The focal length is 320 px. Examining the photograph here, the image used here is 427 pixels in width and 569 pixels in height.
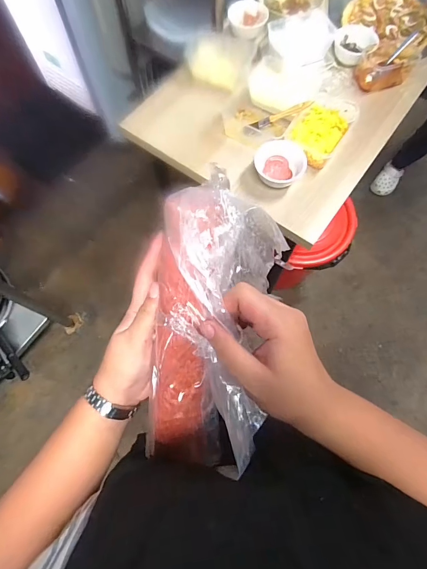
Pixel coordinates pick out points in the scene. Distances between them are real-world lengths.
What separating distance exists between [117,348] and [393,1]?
1.303 m

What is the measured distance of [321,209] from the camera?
2.462 ft

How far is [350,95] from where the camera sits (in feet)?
2.860

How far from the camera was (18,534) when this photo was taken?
0.257 m

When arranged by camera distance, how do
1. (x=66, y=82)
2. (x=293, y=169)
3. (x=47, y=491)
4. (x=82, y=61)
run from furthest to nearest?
1. (x=66, y=82)
2. (x=82, y=61)
3. (x=293, y=169)
4. (x=47, y=491)

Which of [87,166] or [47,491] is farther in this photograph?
[87,166]

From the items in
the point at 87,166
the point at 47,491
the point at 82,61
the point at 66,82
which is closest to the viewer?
the point at 47,491

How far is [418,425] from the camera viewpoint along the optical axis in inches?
49.13

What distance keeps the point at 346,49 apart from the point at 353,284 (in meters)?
0.879

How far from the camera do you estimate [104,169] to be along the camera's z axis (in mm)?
1556

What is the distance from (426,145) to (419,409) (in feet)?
3.805

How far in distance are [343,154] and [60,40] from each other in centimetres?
159.8

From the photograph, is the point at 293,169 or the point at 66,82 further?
the point at 66,82

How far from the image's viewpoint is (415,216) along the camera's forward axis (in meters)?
1.456

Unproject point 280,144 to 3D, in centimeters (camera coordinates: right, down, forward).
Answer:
(15.9, -33.1, 74.8)

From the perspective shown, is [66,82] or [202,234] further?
[66,82]

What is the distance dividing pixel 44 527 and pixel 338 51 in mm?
1169

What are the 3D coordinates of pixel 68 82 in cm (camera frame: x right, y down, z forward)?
(-77.5, -108.5, 170.0)

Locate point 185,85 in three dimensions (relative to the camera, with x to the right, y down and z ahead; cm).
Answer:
(-7.4, -51.9, 82.9)

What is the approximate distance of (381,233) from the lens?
145.4 centimetres

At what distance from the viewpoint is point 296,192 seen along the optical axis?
76.7 centimetres

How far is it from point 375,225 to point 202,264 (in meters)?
1.457

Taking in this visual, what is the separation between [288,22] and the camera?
903 mm
